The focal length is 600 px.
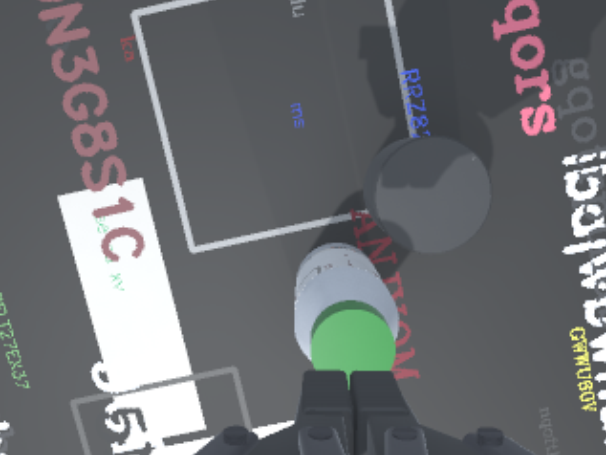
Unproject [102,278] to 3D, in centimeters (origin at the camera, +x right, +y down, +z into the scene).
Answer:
(-10.7, 2.7, 32.0)

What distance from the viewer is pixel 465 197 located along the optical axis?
26.7 cm

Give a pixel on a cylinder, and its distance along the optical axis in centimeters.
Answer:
[429, 194], 26.7 centimeters

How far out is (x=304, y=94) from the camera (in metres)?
0.308

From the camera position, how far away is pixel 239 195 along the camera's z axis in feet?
1.033

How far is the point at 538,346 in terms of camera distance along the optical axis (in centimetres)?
32.5

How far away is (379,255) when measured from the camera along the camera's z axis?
319mm

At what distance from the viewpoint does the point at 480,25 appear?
0.996 feet

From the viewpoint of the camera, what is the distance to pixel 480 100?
1.011ft

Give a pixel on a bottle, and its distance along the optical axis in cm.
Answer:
(345, 312), 20.9 cm

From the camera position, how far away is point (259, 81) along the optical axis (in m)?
0.307
